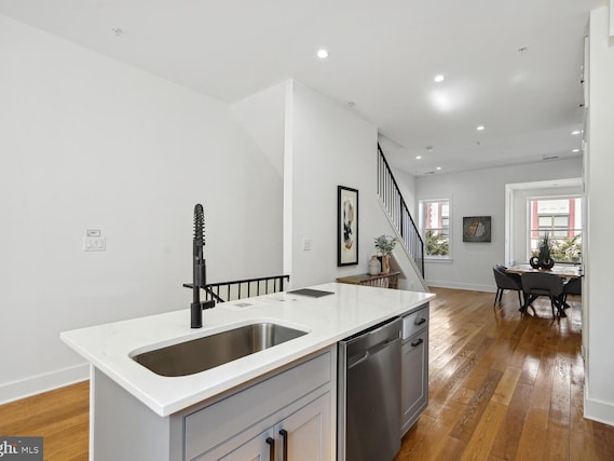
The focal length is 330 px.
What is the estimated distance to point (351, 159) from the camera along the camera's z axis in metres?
4.25

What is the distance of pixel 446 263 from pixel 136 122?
24.6 ft

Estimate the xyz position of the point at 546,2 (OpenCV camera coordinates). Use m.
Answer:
(1.69, -1.60, 2.29)

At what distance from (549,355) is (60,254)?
488 centimetres

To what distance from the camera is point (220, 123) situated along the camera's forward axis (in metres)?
4.00

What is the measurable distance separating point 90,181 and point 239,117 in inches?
74.3

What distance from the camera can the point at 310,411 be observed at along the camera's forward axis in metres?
1.31

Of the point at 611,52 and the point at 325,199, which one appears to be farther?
the point at 325,199

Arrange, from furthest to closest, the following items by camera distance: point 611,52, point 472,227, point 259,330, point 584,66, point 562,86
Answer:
point 472,227 > point 562,86 > point 584,66 > point 611,52 > point 259,330

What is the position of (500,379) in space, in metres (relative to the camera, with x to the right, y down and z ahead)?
(1.73, 1.34, 2.92)

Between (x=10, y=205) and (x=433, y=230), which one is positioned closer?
(x=10, y=205)

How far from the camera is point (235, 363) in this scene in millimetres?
1101

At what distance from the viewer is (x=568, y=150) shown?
6.13m

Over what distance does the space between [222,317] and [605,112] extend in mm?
2866

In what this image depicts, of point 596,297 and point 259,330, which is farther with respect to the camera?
point 596,297

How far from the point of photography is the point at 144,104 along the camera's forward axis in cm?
333

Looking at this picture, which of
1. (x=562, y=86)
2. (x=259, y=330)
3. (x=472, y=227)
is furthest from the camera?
(x=472, y=227)

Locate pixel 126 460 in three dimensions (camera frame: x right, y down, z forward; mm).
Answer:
(-573, 732, 1065)

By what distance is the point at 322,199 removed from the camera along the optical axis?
148 inches

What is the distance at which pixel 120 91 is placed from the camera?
3.16m

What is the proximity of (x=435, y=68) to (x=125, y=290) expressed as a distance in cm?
368

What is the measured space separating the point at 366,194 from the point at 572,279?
3.89 m

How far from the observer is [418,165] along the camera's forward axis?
24.9 ft
